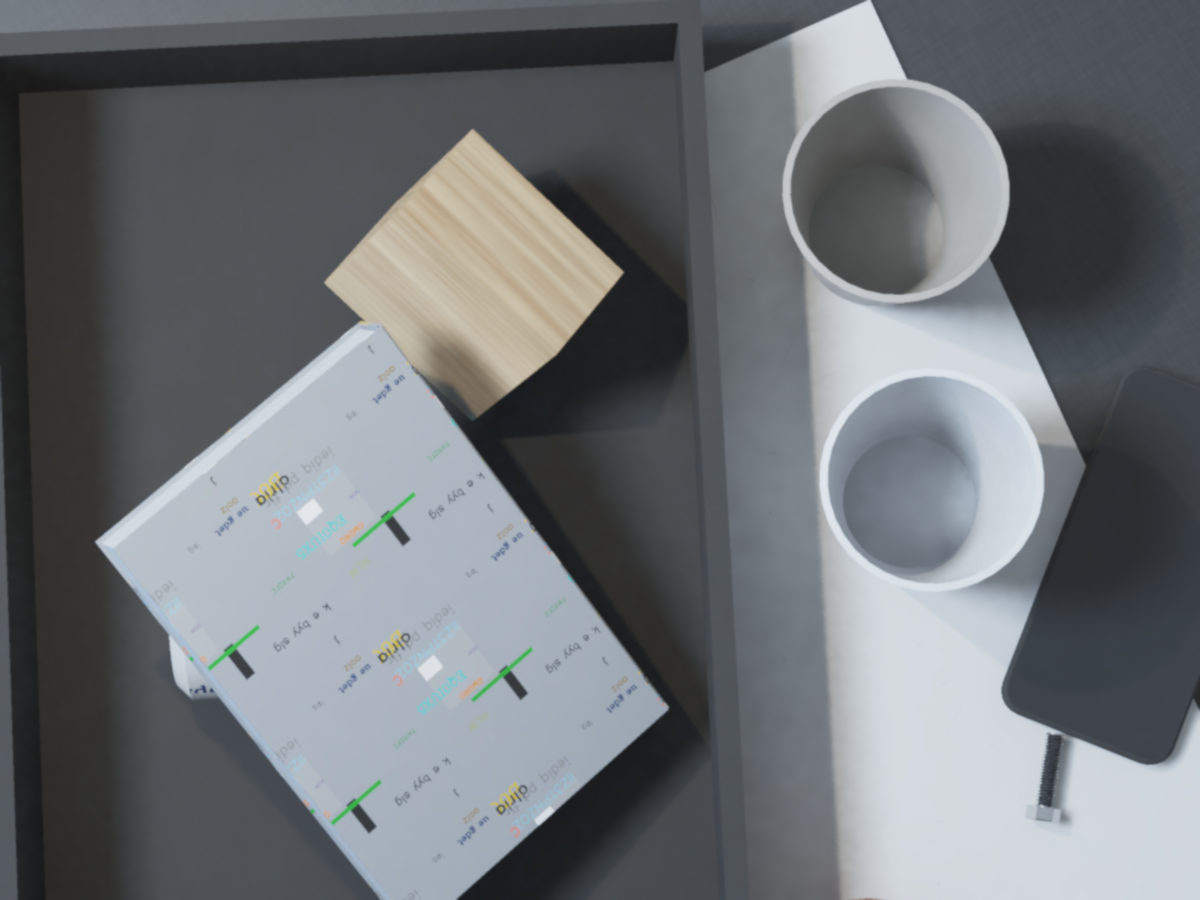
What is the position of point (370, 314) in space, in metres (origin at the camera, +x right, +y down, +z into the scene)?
(-0.095, -0.056, 1.436)

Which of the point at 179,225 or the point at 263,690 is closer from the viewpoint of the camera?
the point at 263,690

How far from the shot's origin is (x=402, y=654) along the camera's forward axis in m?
1.376

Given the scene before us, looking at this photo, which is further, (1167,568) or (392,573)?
(1167,568)

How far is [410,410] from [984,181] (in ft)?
0.829

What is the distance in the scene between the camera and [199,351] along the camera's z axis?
147.6cm

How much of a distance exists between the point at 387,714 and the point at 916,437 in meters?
0.263

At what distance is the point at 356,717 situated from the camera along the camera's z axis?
4.496 feet

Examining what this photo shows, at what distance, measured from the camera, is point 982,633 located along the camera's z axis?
1.468 metres

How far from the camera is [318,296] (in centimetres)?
147.9

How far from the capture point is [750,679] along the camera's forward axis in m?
1.465

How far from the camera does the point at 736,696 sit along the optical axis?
1390mm

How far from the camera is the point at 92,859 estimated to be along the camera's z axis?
145.3cm

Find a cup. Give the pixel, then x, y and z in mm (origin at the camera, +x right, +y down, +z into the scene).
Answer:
(931, 479), at (140, 12, 1471)

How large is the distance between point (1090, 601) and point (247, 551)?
0.362 m

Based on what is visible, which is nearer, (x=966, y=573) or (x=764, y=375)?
(x=966, y=573)

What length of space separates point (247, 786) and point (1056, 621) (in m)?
0.347

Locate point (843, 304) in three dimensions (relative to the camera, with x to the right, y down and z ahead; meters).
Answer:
(0.104, -0.062, 1.483)
